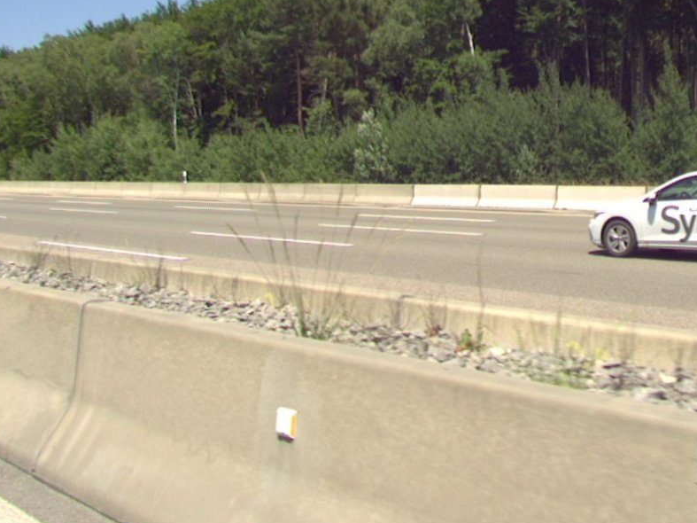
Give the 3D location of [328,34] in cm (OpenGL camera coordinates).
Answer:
(-159, 1707, -6824)

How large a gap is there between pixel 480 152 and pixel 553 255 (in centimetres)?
4067

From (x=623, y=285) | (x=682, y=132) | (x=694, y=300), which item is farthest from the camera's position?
(x=682, y=132)

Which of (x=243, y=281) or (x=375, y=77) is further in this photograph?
(x=375, y=77)

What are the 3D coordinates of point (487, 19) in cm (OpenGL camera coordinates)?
(1087, 1853, -6763)

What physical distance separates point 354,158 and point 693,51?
2719cm

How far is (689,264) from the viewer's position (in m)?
13.2

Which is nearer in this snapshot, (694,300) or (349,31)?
(694,300)

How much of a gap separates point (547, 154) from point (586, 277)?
41.6m

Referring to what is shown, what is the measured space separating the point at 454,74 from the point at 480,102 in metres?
3.47

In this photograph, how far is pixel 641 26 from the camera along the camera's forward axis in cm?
6106

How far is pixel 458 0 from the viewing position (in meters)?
62.2

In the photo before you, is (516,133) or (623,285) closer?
(623,285)

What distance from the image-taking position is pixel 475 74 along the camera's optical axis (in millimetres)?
62884

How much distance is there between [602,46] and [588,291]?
6240cm

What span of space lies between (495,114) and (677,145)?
1314 centimetres

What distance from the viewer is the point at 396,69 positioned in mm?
75784

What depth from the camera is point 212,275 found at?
45.0ft

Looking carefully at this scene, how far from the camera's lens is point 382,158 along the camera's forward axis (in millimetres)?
59459

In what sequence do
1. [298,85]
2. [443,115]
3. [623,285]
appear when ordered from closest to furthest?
[623,285] → [443,115] → [298,85]

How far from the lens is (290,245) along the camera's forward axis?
18.4 metres

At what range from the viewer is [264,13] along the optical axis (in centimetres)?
7198

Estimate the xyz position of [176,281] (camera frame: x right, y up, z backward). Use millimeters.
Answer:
(-2324, -242, -12826)
